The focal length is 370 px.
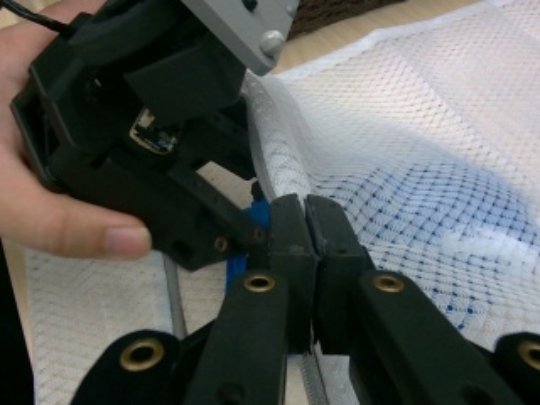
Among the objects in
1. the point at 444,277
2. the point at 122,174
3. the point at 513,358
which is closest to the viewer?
the point at 513,358

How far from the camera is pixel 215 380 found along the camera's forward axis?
6.1cm

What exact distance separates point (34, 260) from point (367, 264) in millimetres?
205

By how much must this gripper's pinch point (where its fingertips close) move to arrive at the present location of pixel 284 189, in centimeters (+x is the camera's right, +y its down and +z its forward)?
(-0.3, -1.1, 3.2)

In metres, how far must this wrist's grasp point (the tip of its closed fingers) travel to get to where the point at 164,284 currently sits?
0.127

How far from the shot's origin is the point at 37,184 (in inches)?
3.78

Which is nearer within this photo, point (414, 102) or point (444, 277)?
point (444, 277)

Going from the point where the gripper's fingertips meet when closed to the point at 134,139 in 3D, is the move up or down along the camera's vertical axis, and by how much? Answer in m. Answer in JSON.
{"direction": "up", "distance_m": 0.023}

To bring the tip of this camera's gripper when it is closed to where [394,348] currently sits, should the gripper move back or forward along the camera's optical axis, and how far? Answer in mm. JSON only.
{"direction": "back", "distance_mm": 43}

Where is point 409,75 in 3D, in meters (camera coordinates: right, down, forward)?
(0.112, -0.103, 0.296)

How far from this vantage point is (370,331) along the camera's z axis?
8.0cm

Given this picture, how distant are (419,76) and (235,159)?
0.649ft

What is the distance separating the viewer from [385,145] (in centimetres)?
25.5

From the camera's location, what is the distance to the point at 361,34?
323 millimetres

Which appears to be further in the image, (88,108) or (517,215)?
(517,215)

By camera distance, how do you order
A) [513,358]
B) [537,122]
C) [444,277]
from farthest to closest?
[537,122], [444,277], [513,358]

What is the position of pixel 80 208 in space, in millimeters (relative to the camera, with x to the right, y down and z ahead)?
(-50, 2, 97)

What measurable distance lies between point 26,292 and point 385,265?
0.666ft

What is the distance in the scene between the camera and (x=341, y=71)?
0.296 m

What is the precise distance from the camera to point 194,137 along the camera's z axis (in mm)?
167

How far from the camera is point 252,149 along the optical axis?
0.556 ft

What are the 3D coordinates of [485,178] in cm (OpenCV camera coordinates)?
(14.2, -1.6, 24.1)

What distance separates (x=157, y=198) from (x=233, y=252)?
4.4cm

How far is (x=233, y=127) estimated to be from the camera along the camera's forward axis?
172 mm

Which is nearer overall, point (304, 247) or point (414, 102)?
point (304, 247)

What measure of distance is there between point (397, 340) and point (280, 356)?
0.022 metres

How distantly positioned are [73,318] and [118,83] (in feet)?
0.529
